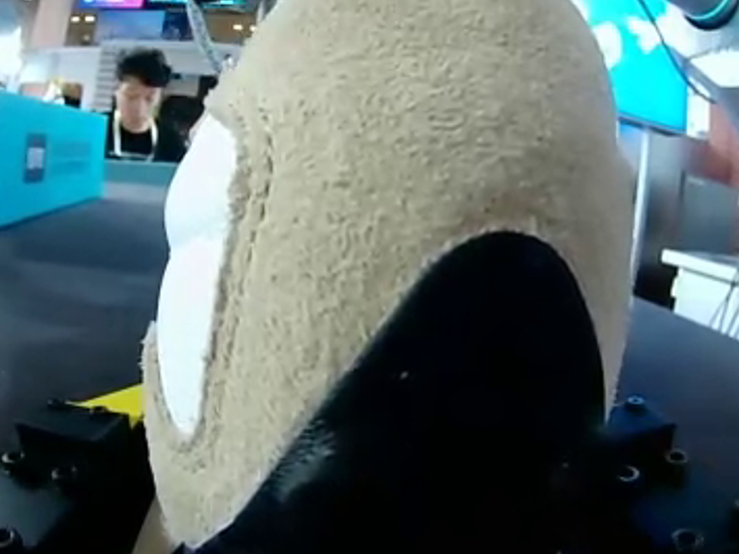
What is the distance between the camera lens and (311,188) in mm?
57

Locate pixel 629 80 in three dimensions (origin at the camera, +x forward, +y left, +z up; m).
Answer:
(1.440, -1.080, 0.757)

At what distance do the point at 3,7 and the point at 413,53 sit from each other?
7.426 meters

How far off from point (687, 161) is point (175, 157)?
2.248 m

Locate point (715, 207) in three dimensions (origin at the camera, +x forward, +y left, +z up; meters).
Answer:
(1.622, -1.666, 0.260)

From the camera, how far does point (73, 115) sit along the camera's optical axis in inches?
18.61

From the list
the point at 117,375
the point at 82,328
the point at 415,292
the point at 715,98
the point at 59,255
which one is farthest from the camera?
the point at 715,98

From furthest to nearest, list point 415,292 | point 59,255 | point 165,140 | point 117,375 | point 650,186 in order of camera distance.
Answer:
point 650,186 → point 165,140 → point 59,255 → point 117,375 → point 415,292

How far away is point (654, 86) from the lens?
1.466 meters

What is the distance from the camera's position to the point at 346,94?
0.188 feet

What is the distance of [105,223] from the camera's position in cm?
43.4

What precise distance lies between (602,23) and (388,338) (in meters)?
1.910

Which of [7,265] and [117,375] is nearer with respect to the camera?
[117,375]

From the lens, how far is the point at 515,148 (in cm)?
6.0

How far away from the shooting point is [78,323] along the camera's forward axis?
7.61 inches

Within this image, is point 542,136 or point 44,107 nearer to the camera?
point 542,136

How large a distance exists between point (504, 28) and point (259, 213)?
4.8 centimetres

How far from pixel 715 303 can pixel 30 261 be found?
1.258 metres

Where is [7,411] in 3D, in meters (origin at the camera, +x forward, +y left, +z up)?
(0.111, 0.124, -0.053)

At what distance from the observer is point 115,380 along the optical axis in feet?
0.509

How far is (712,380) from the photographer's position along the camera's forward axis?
0.203m

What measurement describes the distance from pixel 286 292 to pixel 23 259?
0.327m

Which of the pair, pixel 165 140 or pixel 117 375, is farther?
pixel 165 140
